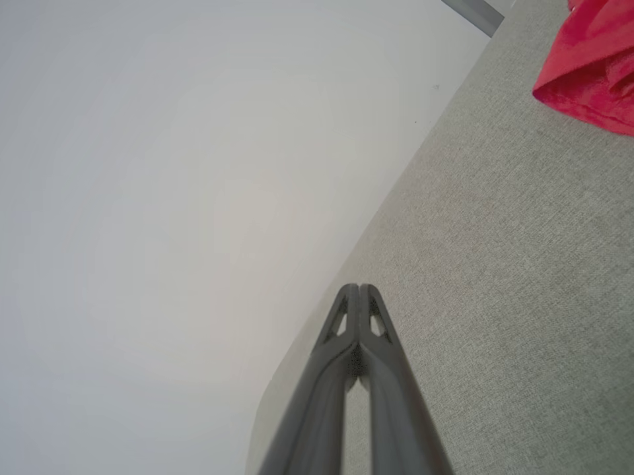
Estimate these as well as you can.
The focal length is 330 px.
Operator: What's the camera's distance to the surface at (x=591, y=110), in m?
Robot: 0.161 metres
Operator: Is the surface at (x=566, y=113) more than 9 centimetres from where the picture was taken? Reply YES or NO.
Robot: YES
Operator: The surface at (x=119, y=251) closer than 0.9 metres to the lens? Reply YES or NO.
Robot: YES
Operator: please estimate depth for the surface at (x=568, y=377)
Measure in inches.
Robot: 5.3 inches
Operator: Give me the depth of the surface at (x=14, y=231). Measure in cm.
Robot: 60.6 centimetres
